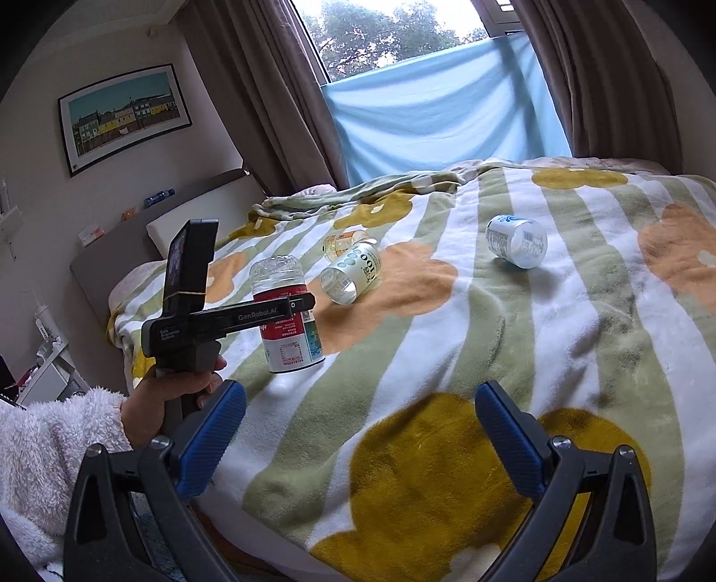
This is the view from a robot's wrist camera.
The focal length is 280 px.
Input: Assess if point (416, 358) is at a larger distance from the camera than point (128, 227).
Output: no
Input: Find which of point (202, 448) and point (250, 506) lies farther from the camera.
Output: point (250, 506)
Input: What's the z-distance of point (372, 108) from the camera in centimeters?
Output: 96.5 cm
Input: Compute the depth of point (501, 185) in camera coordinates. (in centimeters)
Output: 49.6 cm
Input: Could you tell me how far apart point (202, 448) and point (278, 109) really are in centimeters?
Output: 124.6 cm
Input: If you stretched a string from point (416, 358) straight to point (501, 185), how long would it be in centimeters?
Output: 47.5 cm
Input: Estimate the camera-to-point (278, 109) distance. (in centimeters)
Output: 92.0 cm
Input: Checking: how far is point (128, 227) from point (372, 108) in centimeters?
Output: 113.7 cm
